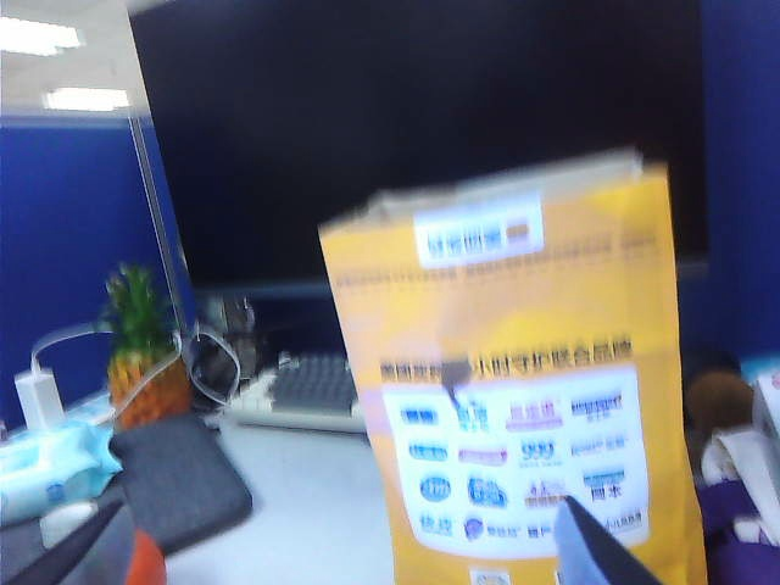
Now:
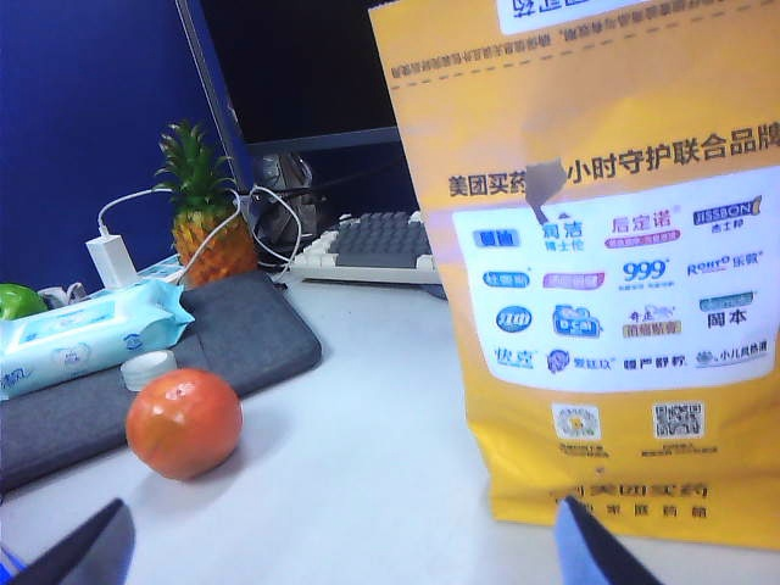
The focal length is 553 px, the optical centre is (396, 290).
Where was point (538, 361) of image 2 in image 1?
[456, 529]
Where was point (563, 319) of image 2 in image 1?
[476, 491]
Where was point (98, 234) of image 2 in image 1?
[28, 370]
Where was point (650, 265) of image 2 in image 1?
[542, 447]
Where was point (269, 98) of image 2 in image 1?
[221, 252]
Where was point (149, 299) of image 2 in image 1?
[76, 445]
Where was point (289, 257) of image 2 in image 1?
[225, 401]
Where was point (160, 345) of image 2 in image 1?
[83, 496]
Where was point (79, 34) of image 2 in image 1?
[41, 183]
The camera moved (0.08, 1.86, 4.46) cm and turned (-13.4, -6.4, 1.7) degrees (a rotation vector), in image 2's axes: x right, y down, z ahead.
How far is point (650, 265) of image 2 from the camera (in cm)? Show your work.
Same point in image 1: (542, 447)
Lens distortion: small
With the camera's turn undone = (542, 447) rotated by (13.4, 6.4, -1.7) degrees = (606, 311)
Shift in y = 311 - 265 = 46 px
Pixels from centre = 311 - 290 = 21 px
Depth = (focal length × move down - pixels from centre × move ahead) / shift = (553 × 1.86 - 21 × 4.46) / 46 = (1028.58 - 93.66) / 46 = 934.92 / 46 = 20.3 cm
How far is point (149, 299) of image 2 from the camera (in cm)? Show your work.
Same point in image 1: (76, 445)
Lens distortion: small
With the camera's turn undone = (76, 445) rotated by (13.4, 6.4, -1.7) degrees = (166, 315)
Shift in x = 166 - 149 = 17 px
Pixels from centre = 166 - 396 = -230 px
Depth = (focal length × move right - pixels from centre × move ahead) / shift = (553 × 0.08 - (-230) × 4.46) / 17 = (44.24 - (-1025.8)) / 17 = 1070.04 / 17 = 62.9 cm
